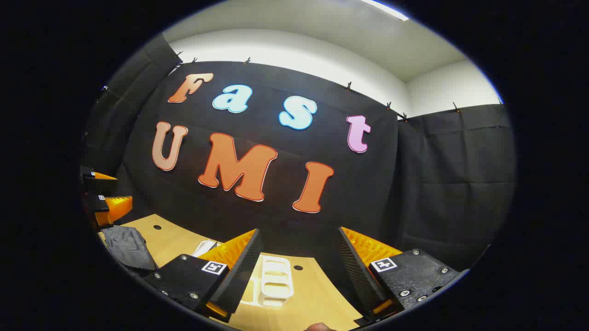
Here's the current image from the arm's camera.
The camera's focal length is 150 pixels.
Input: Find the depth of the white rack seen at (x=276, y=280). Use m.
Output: 0.358
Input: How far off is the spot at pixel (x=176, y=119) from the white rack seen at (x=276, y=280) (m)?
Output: 1.059
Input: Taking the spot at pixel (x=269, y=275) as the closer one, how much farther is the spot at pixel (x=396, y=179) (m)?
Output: 0.498
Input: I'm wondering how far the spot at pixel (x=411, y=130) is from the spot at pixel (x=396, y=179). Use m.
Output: 0.472
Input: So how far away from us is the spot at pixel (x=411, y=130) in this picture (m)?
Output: 0.856
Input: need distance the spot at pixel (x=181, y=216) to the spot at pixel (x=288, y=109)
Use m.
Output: 0.985
